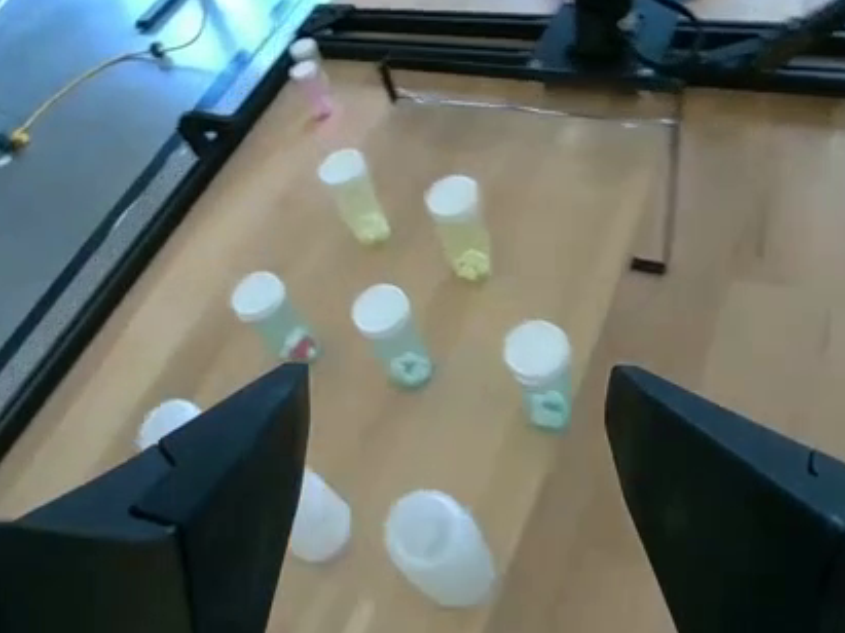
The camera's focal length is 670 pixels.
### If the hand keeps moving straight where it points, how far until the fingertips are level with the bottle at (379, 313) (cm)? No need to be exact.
Around 19 cm forward.

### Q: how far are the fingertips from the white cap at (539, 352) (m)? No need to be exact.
Around 0.17 m, I'd say.

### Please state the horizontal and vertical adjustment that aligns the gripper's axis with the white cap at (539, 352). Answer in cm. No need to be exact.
Shift 5 cm right and 6 cm down.

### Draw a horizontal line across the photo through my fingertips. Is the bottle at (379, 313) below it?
Nope.

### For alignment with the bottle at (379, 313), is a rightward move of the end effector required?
Nope.

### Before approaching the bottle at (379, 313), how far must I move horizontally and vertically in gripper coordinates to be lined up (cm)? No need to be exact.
Move the gripper 2 cm left and 6 cm down.

